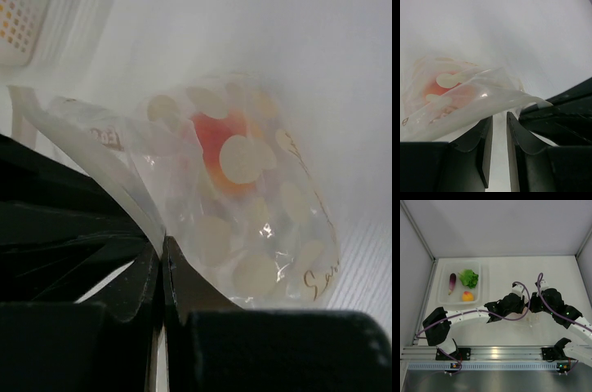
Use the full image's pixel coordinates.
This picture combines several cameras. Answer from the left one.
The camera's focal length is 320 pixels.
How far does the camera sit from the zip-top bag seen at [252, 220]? Approximately 300 mm
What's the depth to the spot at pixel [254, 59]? Approximately 315 mm
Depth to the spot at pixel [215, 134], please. Approximately 316 mm
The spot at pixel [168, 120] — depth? Approximately 322 mm
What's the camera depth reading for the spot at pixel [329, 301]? Approximately 283 mm
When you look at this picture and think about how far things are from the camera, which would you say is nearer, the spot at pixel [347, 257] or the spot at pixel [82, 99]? The spot at pixel [347, 257]
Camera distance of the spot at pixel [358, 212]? Approximately 282 mm
